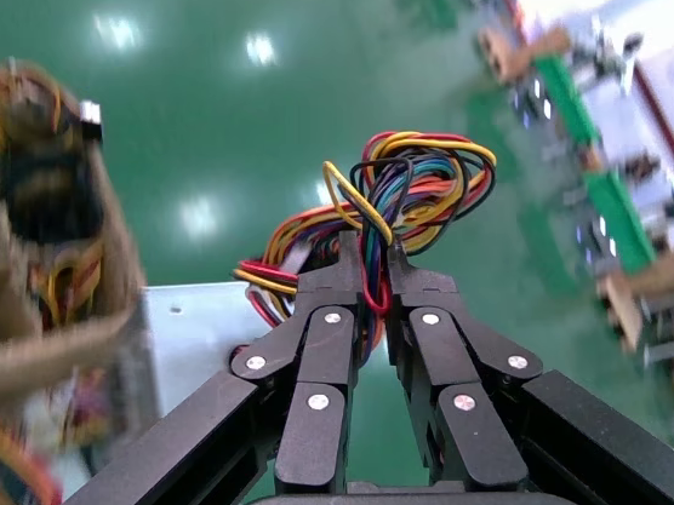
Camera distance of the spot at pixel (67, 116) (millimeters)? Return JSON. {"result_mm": 453}
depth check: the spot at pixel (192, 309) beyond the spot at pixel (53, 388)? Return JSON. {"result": false}
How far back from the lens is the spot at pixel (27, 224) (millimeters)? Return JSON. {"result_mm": 438}
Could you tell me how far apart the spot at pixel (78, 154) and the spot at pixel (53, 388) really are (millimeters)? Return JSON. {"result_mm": 198}
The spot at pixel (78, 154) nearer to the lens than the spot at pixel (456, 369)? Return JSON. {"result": false}
